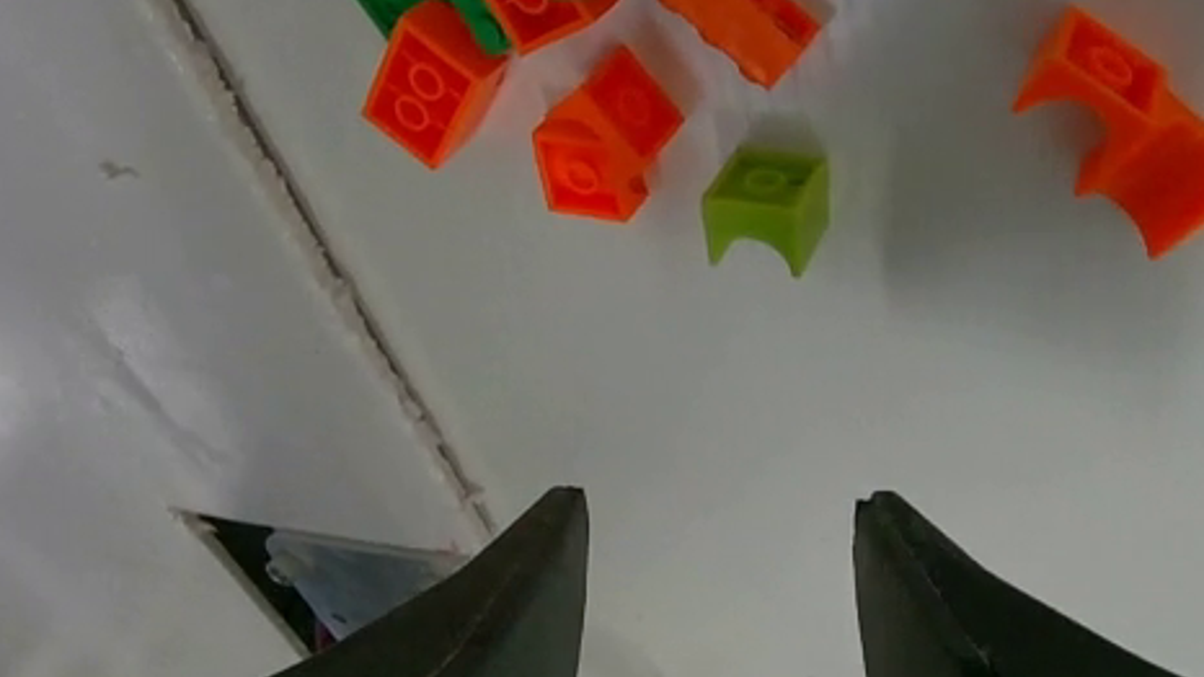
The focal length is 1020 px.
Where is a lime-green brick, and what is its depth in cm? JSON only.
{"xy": [766, 197], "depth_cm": 15.6}
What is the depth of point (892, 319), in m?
0.178
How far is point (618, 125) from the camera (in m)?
0.156
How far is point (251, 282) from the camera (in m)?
0.229
